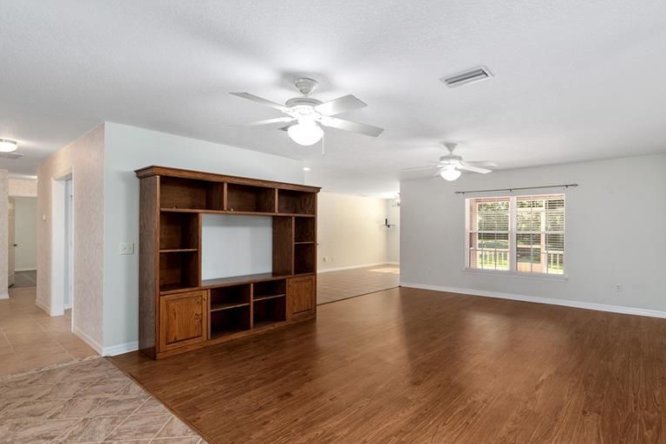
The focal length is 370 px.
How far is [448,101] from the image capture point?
3161 millimetres

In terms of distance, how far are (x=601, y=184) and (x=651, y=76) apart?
370 cm

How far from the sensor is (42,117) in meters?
4.11

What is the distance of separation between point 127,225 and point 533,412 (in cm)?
441

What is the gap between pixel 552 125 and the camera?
12.3 ft

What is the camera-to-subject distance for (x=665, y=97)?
2847mm

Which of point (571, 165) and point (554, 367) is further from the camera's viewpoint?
point (571, 165)

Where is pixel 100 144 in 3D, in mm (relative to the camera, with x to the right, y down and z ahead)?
(-2520, -854, 4395)

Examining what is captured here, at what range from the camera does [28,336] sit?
4967 mm

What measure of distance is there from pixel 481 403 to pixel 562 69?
8.36 feet

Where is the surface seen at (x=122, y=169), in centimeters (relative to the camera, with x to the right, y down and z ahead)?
(-229, -58, 439)

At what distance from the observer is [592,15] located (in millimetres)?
1800

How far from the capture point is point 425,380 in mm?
3184

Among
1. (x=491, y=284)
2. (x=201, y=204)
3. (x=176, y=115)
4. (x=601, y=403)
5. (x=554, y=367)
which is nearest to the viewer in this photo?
(x=601, y=403)

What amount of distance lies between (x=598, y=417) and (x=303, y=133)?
298 centimetres

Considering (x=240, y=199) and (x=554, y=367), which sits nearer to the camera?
(x=554, y=367)

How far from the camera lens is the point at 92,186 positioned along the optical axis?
14.9 feet

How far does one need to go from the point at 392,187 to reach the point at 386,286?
2.73 meters

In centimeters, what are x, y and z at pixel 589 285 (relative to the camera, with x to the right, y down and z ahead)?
(431, 107, 567)

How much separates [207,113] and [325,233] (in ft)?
24.7

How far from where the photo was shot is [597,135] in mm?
4087

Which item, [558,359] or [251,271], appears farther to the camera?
[251,271]

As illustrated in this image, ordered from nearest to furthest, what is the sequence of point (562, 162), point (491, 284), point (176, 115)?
point (176, 115), point (562, 162), point (491, 284)
